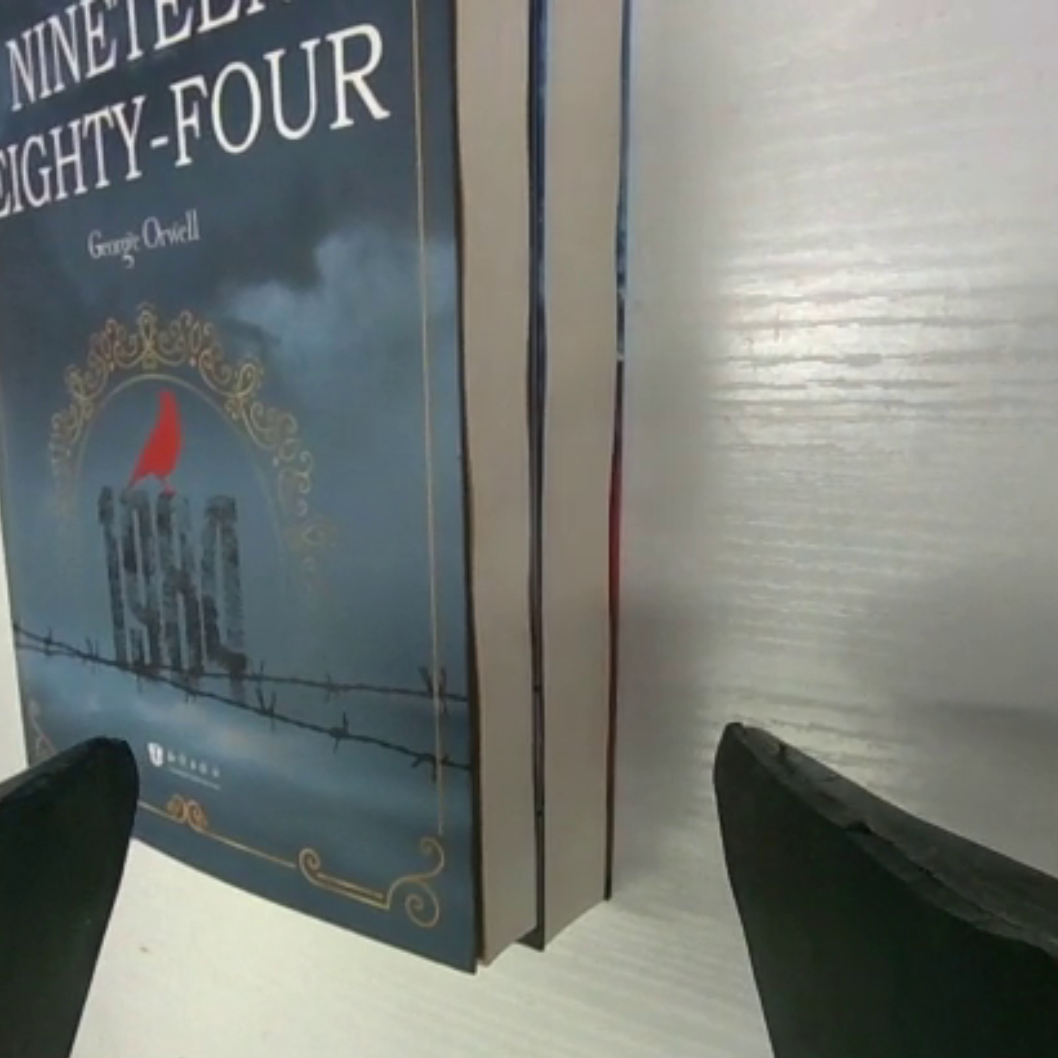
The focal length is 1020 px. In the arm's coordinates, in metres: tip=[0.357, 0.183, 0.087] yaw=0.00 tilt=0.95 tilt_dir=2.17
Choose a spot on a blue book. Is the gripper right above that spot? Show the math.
Blue book: at (251, 259)
Spot straight below the gripper: (489, 736)
Gap right in the image ≈ -0.035 m
Gap up in the image ≈ 0.076 m
Image right, in the arm's axes = (cos(yaw), sin(yaw)) = (cos(0.00), sin(0.00)) = (1.000, 0.000)
Image up, in the arm's axes = (-sin(yaw), cos(yaw)) = (0.000, 1.000)
Move = gap right × image right + gap up × image up = -0.035 × (1.000, 0.000) + 0.076 × (0.000, 1.000) = (-0.035, 0.076) m
New position = tip + move = (0.357, 0.183) + (-0.035, 0.076) = (0.322, 0.259) m
Length of the move = √((-0.035)² + 0.076²) = 0.084 m
Lined up (within 0.02 m)? 0.084 ≥ 0.02, so no
